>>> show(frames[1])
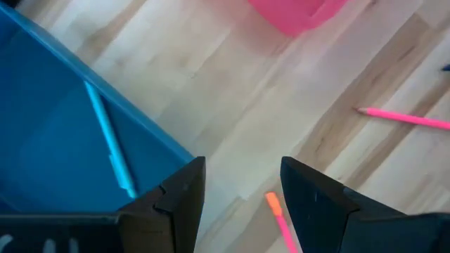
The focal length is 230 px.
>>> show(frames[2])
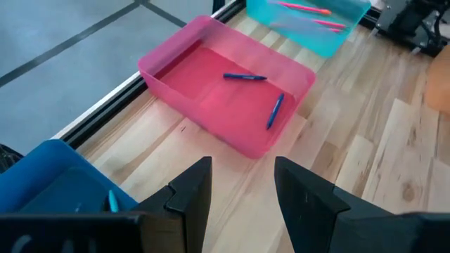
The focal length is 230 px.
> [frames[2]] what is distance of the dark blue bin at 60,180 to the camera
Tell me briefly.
The dark blue bin at 60,180 sits about 32.5 cm away.
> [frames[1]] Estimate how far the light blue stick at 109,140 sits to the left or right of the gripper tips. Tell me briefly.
Estimate: 13.3 cm left.
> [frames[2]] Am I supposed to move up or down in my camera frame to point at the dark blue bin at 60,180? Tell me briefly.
Direction: down.
